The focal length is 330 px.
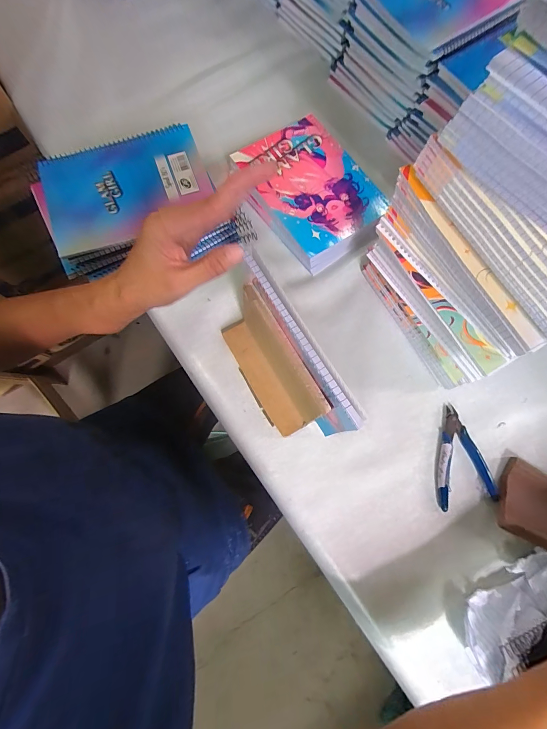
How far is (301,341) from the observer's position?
0.929 feet

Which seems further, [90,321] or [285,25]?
[285,25]

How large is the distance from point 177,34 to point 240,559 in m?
0.937

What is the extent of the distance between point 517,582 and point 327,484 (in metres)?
0.240

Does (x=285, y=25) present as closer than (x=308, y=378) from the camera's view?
No

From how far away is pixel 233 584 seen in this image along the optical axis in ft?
3.670

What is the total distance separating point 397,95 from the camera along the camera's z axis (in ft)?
1.642

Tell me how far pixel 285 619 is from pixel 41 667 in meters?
1.204

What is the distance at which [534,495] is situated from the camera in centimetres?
38.4

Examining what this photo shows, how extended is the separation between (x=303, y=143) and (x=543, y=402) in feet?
1.629

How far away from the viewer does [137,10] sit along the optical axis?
23.26 inches

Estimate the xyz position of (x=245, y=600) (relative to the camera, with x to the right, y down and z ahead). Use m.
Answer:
(-0.097, 0.804, 1.114)

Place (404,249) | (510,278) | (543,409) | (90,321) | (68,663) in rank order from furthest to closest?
(543,409) > (404,249) > (90,321) > (510,278) > (68,663)

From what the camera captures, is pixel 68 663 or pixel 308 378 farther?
pixel 308 378

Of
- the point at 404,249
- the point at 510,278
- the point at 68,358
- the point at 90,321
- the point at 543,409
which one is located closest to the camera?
the point at 510,278

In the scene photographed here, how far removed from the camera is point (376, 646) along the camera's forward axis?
385mm

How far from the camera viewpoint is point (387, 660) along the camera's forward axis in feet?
1.261

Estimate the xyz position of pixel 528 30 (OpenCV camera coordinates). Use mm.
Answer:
(149, -195, 192)

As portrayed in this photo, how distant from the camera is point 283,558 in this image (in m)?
1.140

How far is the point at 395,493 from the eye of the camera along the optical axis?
0.404 meters

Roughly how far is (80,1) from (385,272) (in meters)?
0.785

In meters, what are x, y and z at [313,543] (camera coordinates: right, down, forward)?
(0.048, 0.214, 0.391)

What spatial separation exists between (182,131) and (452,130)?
0.355m
